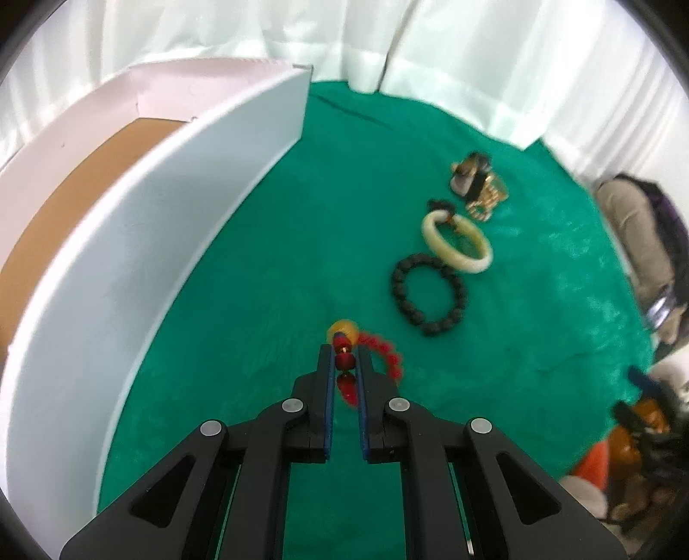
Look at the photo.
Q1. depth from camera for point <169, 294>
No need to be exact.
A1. Looks like 16 centimeters.

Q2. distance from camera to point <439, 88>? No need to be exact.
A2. 45 centimeters or so.

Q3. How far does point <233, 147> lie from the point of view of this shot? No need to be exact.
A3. 17 centimeters from the camera.

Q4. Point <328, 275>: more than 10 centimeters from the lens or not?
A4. yep

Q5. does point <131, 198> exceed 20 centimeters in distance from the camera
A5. nope

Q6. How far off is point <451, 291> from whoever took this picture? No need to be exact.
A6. 22 centimeters, roughly.

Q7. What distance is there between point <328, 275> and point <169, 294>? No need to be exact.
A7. Roughly 12 centimeters in a straight line.

